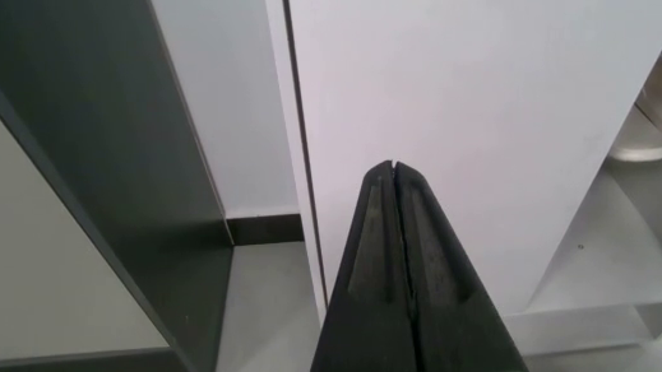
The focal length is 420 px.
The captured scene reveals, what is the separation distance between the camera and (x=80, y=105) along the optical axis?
1.224ft

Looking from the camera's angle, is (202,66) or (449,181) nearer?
(449,181)

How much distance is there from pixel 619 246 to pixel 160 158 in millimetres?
654

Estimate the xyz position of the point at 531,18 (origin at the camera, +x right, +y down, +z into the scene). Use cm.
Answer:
(12.0, -10.0, 24.6)

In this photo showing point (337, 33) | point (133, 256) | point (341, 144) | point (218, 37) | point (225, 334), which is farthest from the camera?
point (225, 334)

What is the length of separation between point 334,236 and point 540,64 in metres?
0.214

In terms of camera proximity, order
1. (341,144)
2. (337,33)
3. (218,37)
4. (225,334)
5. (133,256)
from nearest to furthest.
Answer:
1. (337,33)
2. (341,144)
3. (133,256)
4. (218,37)
5. (225,334)

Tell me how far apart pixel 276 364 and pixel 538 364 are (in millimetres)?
419

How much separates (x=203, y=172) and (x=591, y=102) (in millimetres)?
563

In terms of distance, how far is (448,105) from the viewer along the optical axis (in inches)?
11.30

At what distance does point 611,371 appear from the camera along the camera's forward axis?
0.623 m

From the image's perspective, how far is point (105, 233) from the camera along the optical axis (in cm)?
39.7

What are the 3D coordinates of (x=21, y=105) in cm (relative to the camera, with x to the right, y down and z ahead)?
(-21.1, -5.5, 30.5)

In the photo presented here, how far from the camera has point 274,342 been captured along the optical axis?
27.89 inches

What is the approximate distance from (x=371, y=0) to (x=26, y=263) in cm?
37.5

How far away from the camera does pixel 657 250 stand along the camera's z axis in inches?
23.21

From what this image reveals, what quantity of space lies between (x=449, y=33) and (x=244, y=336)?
2.042ft

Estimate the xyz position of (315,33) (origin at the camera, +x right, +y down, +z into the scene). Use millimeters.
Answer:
(-8, -86, 242)

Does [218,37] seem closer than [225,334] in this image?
Yes

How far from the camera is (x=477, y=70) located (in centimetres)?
26.9

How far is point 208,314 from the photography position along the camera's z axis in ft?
2.186

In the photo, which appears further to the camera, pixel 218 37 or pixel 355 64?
pixel 218 37

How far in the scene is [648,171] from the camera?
61.0 cm
